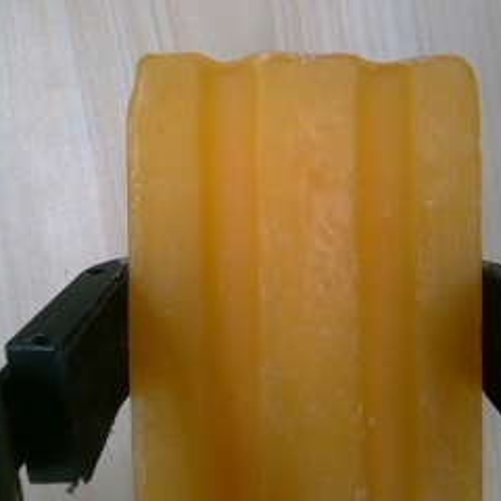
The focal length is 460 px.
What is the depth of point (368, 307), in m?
0.08
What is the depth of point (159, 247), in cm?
7.7
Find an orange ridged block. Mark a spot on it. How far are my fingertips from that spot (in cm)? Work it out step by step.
Where the fingertips would meet: pixel (291, 276), depth ≈ 11.2 cm
Orange ridged block: pixel (303, 161), depth ≈ 7.6 cm
Ahead = object depth − fingertip depth = 7.6 − 11.2 = -3.6 cm
Right of the fingertips ≈ -0.1 cm
Down from the fingertips ≈ -2.1 cm
Distance = √(ahead² + right² + down²) = √((-3.6)² + (-0.1)² + (-2.1)²) = 4.2 cm
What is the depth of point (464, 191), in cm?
7.8
